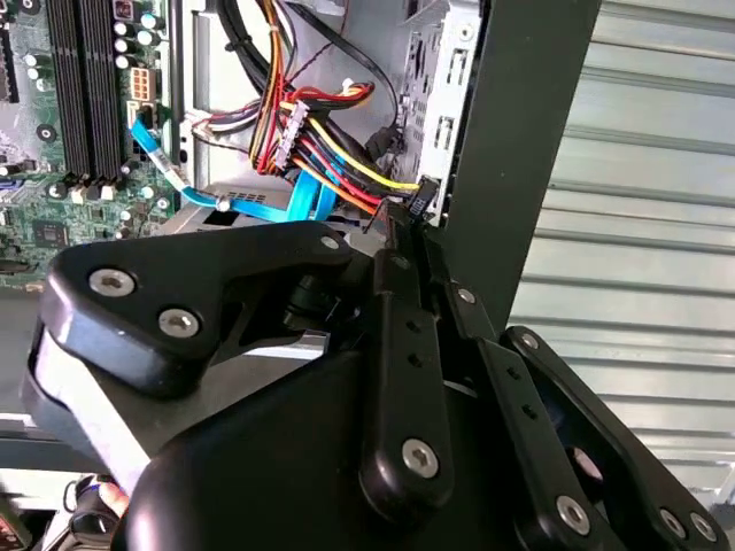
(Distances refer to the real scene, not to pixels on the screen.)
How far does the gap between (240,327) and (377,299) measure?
30 mm

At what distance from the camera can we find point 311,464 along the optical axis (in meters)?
0.064

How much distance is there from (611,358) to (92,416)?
45.9 cm

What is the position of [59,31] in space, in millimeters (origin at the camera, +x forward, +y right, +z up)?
(274, -187, 148)

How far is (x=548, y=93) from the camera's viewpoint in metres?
0.159

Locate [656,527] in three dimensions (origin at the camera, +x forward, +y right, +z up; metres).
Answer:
(0.077, 0.050, -0.044)

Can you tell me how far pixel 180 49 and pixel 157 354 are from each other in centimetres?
29.3

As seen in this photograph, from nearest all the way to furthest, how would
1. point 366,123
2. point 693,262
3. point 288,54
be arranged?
point 288,54 → point 366,123 → point 693,262

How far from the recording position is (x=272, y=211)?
27.0 cm

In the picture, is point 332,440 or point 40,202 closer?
point 332,440

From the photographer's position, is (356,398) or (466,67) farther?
(466,67)

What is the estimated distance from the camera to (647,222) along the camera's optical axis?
0.374m

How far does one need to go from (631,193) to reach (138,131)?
362 mm

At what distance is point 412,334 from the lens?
0.299 feet

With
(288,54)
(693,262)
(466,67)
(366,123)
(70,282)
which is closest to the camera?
(70,282)

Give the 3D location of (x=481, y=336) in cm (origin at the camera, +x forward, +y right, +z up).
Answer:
(11.2, 2.9, -1.6)

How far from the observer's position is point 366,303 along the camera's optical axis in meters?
0.104

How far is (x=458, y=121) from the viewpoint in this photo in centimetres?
16.6

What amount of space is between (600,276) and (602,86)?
0.156 m

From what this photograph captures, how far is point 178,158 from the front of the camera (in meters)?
0.322

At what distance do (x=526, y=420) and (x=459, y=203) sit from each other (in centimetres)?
10.5

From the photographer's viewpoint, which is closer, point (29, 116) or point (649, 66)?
point (29, 116)

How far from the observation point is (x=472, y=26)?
0.154 m
